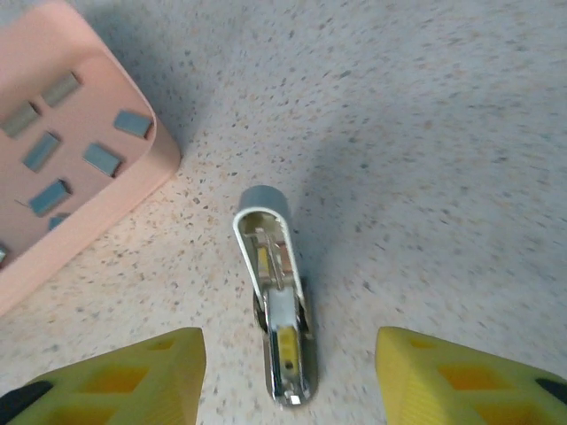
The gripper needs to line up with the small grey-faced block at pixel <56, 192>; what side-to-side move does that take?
The side offset from the fingertips to the small grey-faced block at pixel <56, 192> works out to 15.0cm left.

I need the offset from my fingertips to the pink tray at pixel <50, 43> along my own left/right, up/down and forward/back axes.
The TCP reaches the pink tray after a tool-frame translation of 15.6cm left, 7.4cm up and 18.2cm forward.

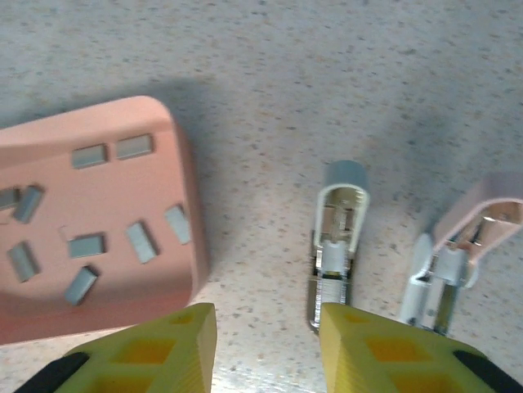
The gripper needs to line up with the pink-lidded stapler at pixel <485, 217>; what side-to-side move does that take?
The side offset from the fingertips to the pink-lidded stapler at pixel <485, 217> works out to 9.8cm right.

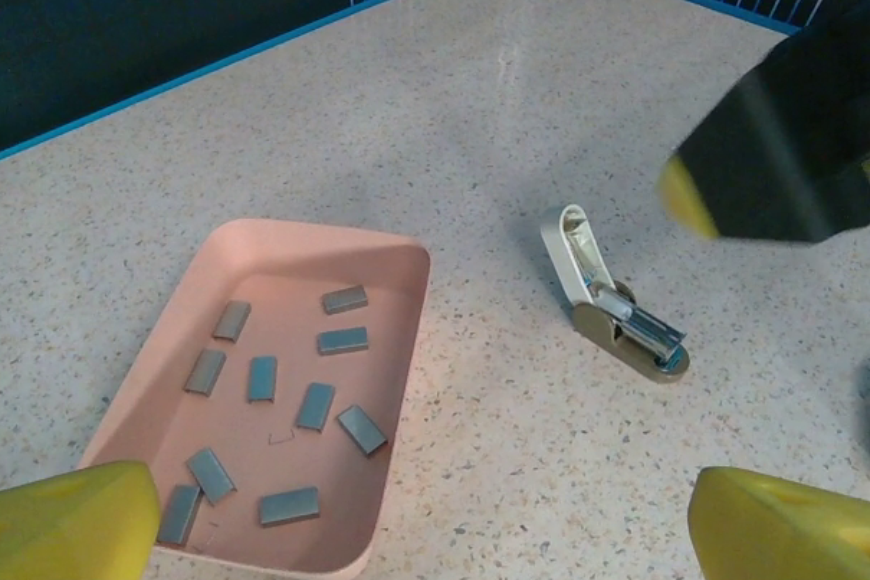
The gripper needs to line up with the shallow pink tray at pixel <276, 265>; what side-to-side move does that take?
The side offset from the fingertips to the shallow pink tray works out to 9.1cm left.

